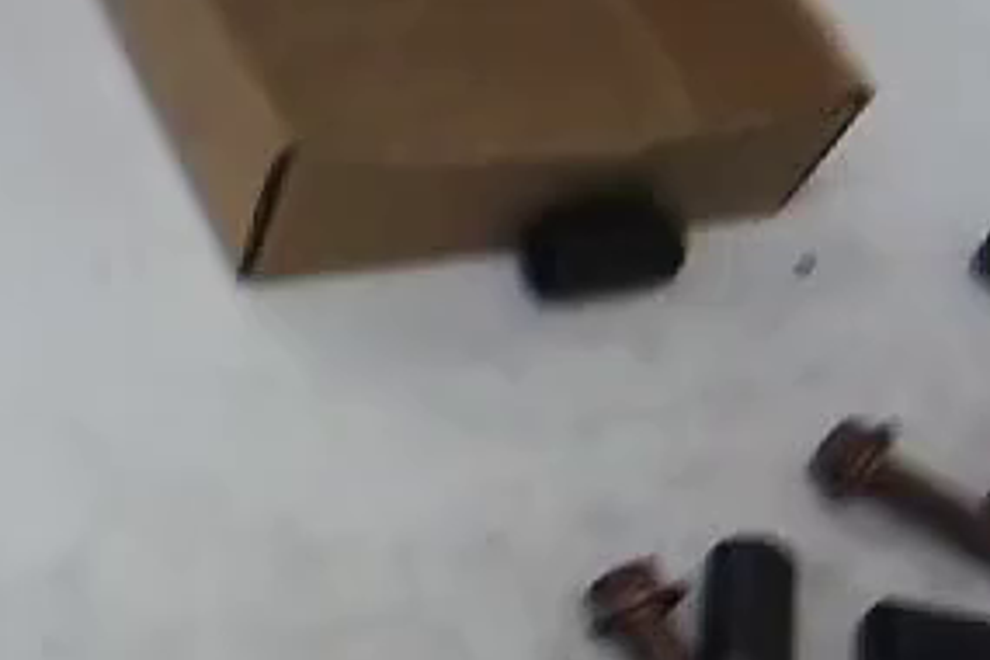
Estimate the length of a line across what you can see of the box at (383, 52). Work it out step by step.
True size ≈ 17.1 cm
Edges: (130, 52), (845, 52)
Apparent size = 845 − 130 = 715 px
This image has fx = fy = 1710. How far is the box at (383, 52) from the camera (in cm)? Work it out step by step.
Distance from the camera = focal length × true size ÷ apparent size = 1710 × 17.1 ÷ 715 = 40.9 cm
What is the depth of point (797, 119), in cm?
37.7
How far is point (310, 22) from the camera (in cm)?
40.9
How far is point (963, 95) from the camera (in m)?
0.461
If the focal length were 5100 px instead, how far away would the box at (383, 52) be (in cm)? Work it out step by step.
Distance from the camera = focal length × true size ÷ apparent size = 5100 × 17.1 ÷ 715 = 122.0 cm
